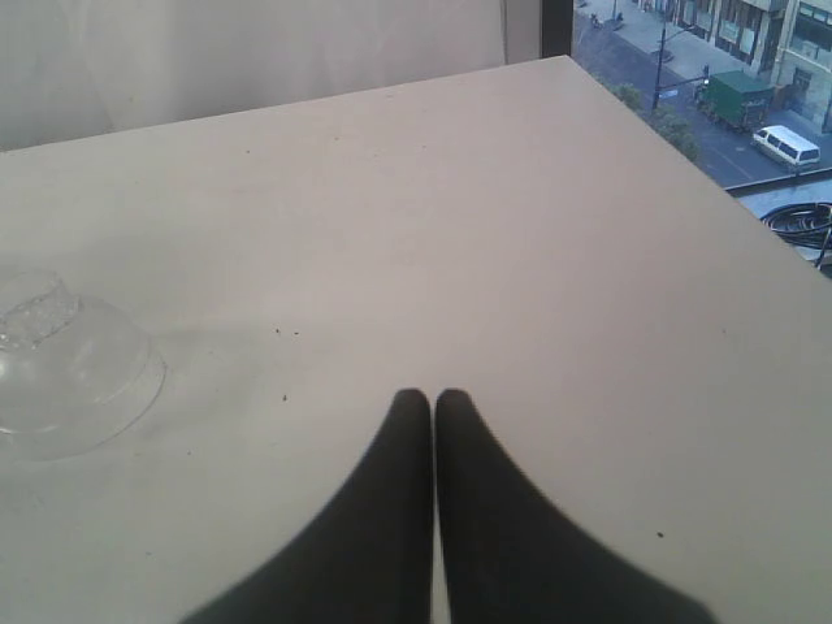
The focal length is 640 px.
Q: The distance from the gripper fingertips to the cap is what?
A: 30.1 centimeters
